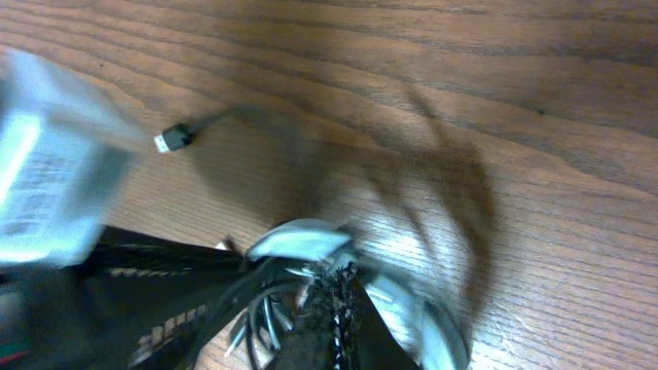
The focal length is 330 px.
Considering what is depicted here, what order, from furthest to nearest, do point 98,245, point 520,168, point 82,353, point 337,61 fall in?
point 337,61 → point 520,168 → point 98,245 → point 82,353

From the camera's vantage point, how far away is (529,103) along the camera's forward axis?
14.2cm

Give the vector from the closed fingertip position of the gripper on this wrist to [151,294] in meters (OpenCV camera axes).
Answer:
(-0.062, 0.005, 0.023)

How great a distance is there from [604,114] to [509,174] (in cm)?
4.1

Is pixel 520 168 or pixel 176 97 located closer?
pixel 520 168

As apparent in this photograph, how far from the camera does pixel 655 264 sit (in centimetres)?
12.9

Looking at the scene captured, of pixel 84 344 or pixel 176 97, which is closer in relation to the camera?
pixel 84 344

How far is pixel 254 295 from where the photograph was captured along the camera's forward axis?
0.175 metres

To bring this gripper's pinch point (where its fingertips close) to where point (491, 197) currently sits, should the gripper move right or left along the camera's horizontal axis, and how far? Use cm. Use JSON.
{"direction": "right", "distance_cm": 7.6}

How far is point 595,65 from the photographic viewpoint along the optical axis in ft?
0.431

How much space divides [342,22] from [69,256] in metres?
0.154

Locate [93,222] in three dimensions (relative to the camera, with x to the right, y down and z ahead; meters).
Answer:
(-0.063, 0.011, 0.089)

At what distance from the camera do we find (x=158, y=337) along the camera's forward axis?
121 millimetres

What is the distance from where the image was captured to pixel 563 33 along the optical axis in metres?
0.134

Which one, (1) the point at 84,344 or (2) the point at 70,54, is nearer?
(1) the point at 84,344

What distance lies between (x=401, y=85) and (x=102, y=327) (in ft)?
0.498

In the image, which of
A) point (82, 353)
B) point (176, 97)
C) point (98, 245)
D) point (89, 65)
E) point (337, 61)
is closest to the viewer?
point (82, 353)

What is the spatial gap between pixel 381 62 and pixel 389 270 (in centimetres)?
10.7

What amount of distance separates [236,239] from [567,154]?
0.596 feet

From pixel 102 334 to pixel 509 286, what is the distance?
159mm

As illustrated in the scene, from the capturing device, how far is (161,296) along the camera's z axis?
11.9cm

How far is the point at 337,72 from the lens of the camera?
17.7 cm

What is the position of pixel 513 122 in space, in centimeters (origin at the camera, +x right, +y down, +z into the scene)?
(8.2, -2.7, 14.5)

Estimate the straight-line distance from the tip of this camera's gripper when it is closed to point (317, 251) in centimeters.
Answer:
7.9

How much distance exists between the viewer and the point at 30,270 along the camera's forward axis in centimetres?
10.2

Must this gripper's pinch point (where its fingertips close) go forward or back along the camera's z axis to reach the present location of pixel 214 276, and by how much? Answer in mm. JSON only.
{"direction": "forward", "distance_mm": 56}

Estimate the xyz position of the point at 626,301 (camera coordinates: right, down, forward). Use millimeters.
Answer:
(122, 48, 134)
